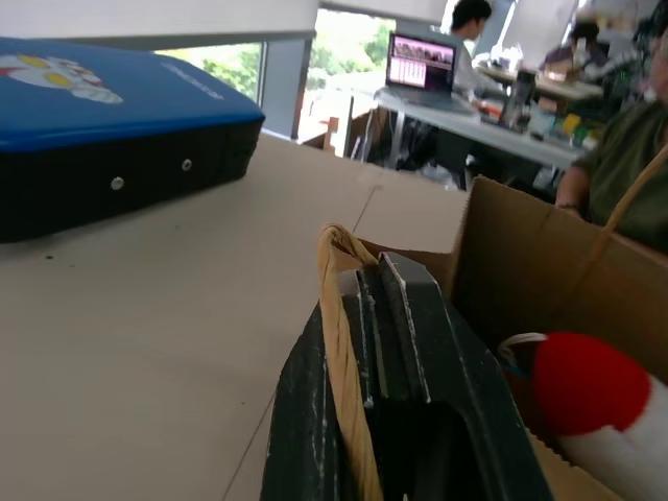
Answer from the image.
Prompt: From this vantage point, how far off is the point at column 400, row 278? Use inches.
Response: ~3.0 inches

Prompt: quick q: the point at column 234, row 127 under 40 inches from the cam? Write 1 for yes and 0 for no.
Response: 1

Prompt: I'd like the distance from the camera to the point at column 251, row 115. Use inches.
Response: ~20.9 inches

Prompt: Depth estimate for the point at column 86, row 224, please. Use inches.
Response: ~17.0 inches

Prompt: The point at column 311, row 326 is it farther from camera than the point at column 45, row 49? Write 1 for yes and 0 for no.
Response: 0

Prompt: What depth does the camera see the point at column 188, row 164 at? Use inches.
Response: ~18.5 inches

